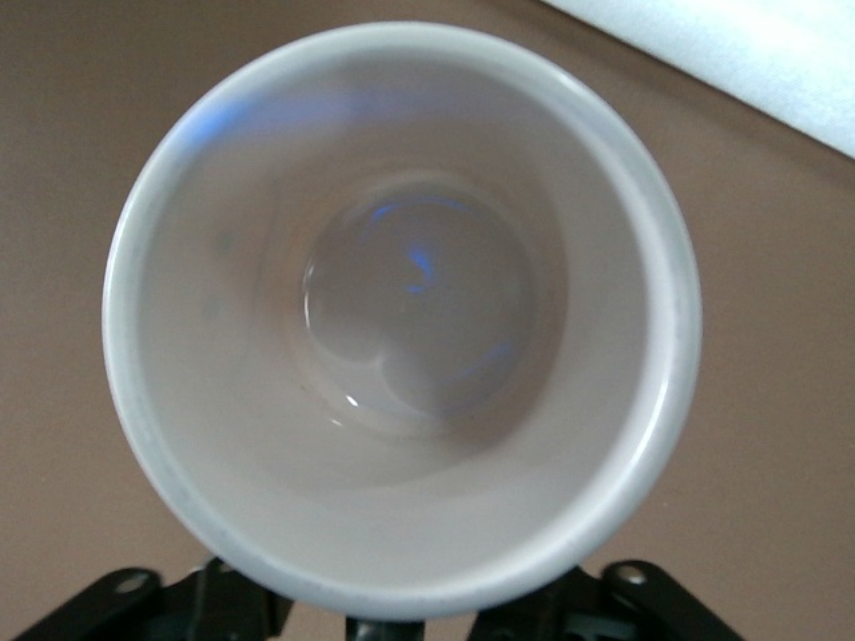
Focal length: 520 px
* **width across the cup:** 9.5 centimeters.
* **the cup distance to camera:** 16.6 centimeters.
